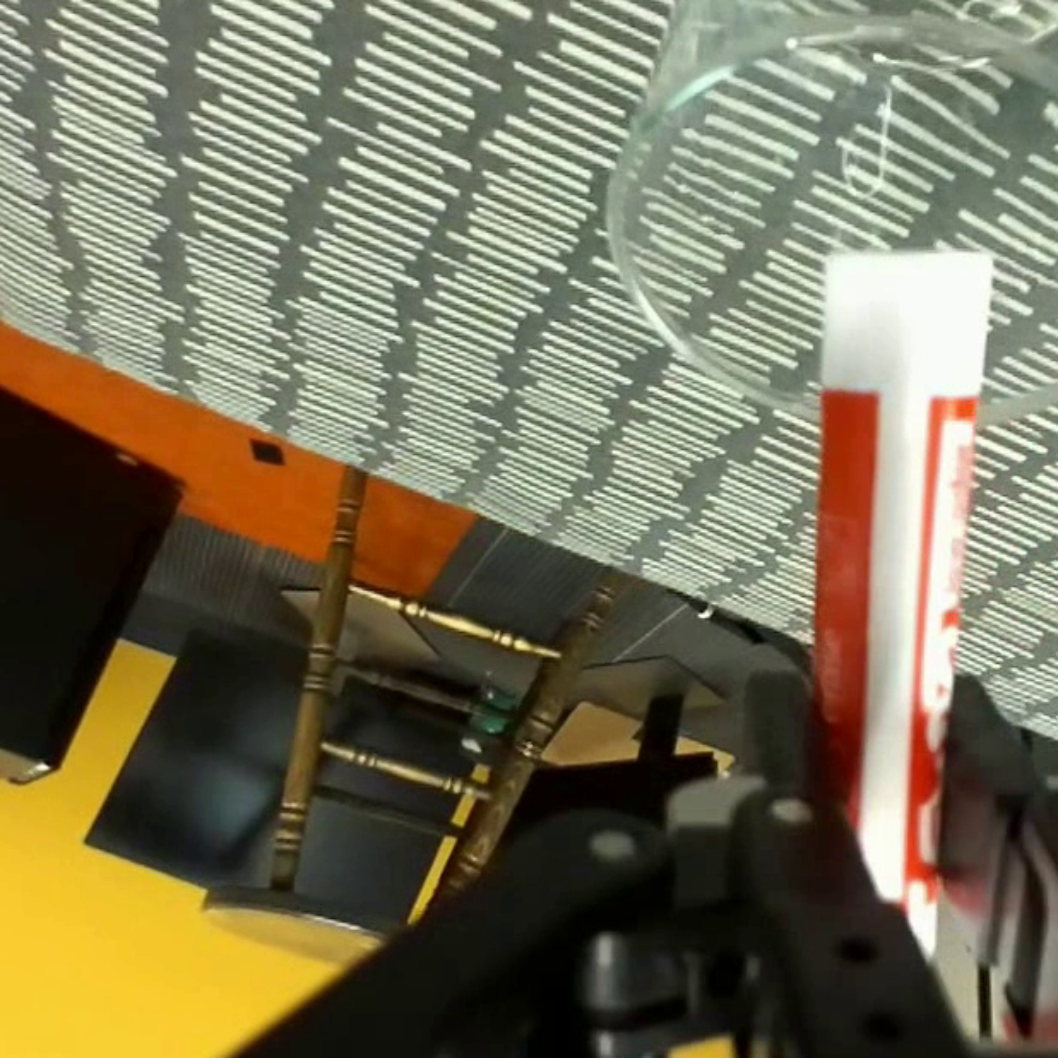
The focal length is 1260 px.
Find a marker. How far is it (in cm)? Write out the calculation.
Location: (897, 514)
Edges: (819, 593), (957, 604)
Apparent span = √((957 − 819)² + (604 − 593)²) = 138 px
True span ≈ 1.6 cm
Distance from the camera = focal length × true span ÷ apparent span = 1260 × 1.6 ÷ 138 = 14.6 cm
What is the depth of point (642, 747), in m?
2.069
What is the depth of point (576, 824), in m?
0.121
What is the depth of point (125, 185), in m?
0.343
